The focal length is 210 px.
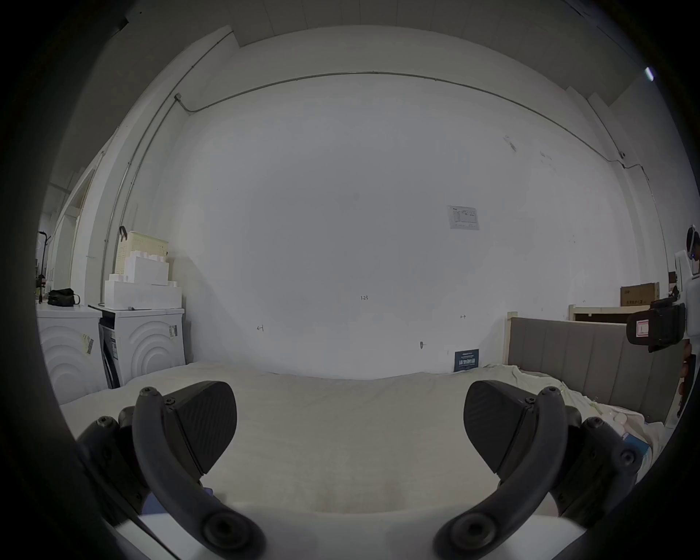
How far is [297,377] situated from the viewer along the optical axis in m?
1.054

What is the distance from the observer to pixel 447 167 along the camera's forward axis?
1.221 metres

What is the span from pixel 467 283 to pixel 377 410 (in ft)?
2.963

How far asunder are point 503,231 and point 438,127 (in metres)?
0.964

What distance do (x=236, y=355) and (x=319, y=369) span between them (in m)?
0.570

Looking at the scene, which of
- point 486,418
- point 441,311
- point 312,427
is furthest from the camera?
point 441,311

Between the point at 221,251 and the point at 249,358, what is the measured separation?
2.482 feet

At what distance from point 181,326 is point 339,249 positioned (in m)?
1.202

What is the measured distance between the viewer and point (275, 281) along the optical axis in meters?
1.211

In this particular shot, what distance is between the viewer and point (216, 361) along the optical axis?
1.181 m

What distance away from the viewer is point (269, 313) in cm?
119.4

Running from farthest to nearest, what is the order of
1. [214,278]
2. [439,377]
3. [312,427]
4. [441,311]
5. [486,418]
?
[214,278]
[441,311]
[439,377]
[312,427]
[486,418]

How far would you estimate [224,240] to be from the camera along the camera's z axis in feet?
4.134

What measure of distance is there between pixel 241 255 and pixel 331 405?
3.459ft

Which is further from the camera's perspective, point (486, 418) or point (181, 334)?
point (181, 334)

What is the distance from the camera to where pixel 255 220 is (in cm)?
125.9

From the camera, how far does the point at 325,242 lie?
3.990ft

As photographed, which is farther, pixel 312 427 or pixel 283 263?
pixel 283 263

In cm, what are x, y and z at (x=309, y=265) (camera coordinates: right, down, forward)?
(-24.2, -9.2, 120.8)

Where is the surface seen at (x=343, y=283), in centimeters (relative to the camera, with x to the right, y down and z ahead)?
(-3.8, 1.3, 118.7)

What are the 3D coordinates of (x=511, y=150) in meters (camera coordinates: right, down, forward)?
(1.420, -1.154, 1.205)

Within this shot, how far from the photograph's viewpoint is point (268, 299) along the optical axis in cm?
120.3

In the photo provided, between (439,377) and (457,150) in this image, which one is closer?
(439,377)
